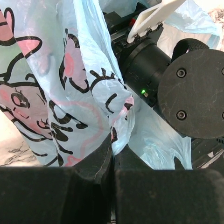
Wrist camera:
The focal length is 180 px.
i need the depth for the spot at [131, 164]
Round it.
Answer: about 8 centimeters
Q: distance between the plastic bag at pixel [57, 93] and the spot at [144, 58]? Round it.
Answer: about 9 centimeters
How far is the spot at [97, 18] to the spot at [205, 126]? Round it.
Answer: about 10 centimeters
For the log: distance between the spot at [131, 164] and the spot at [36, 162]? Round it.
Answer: about 22 centimeters
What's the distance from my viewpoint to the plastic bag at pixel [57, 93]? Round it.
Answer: about 15 centimeters
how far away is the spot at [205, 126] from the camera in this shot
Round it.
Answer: about 11 centimeters
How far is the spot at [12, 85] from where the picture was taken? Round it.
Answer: about 20 centimeters
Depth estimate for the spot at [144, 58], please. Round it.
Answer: about 19 centimeters
